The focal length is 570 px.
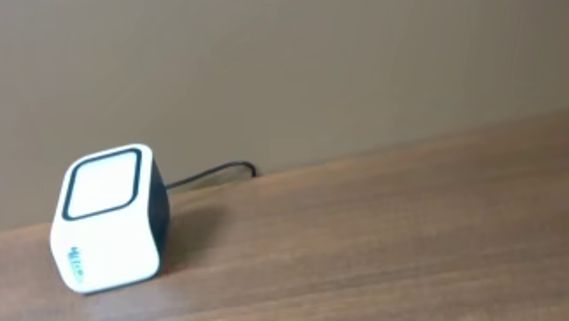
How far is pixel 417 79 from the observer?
0.587m

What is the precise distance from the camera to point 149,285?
19.74 inches

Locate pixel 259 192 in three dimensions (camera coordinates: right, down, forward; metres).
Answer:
(-0.025, 0.034, 0.607)

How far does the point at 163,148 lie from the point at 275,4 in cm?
20.3

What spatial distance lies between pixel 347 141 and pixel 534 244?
260 mm

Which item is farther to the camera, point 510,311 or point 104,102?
point 104,102

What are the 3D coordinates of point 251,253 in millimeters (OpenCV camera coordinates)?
(-28, 82, 501)

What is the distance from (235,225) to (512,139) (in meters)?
0.290

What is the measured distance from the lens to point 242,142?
24.91 inches

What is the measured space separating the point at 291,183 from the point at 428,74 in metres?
0.183

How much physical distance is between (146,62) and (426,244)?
1.128 ft

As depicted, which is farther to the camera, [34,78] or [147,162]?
[34,78]

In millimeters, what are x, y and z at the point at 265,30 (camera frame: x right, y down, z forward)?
(-18, -130, 577)

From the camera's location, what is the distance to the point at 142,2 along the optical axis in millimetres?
574

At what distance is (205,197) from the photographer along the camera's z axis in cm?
63.4

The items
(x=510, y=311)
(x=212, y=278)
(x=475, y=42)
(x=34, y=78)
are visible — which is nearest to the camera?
(x=510, y=311)

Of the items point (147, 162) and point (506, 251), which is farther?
point (147, 162)

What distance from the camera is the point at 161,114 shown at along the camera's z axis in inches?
24.61

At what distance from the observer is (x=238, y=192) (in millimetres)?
621

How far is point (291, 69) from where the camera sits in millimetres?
592

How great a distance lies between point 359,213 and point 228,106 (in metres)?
0.194

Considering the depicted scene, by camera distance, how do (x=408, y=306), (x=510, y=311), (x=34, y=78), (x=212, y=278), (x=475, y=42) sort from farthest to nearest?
(x=34, y=78), (x=475, y=42), (x=212, y=278), (x=408, y=306), (x=510, y=311)

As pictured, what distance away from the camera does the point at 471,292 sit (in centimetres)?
37.8
